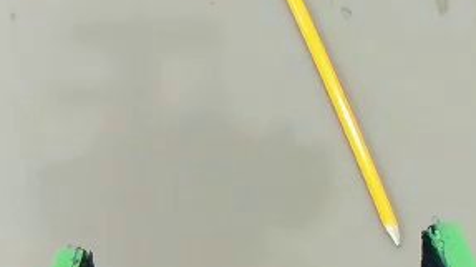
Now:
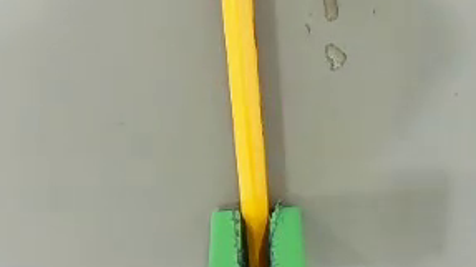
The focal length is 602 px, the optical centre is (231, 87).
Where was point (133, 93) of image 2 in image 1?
[261, 48]
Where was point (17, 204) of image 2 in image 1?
[209, 121]
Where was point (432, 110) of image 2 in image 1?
[396, 29]
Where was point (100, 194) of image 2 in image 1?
[252, 104]
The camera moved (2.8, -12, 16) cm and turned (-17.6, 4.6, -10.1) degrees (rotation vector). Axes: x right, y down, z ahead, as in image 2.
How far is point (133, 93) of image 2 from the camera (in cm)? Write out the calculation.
Match in image 1: (261, 48)
Lens distortion: small
Corrected for the turn = (261, 48) rotated by (17.6, -4.6, 10.1) degrees = (237, -145)
Parallax in y = -145 - 93 = -238 px
Pixels from centre = -145 - 87 = -232 px
Depth = (focal length * move down - pixels from centre * move ahead) / parallax = (602 * (-12) - (-232) * 16) / (-238) = (-7224 - (-3712)) / (-238) = -3512 / (-238) = 14.8 cm
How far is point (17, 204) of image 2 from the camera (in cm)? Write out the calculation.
Match in image 1: (209, 121)
Lens distortion: too large to triangulate
Depth: about 16.2 cm
